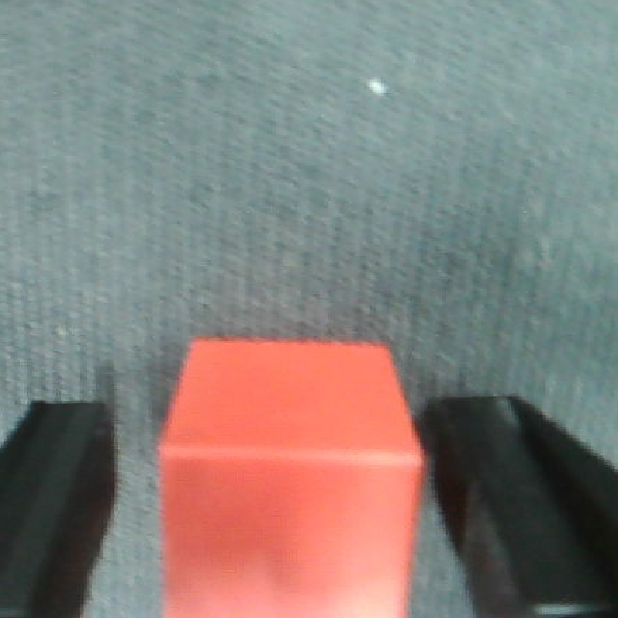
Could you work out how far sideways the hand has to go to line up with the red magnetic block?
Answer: 0.003 m to the right
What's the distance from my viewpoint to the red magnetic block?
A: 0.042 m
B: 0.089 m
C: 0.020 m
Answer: B
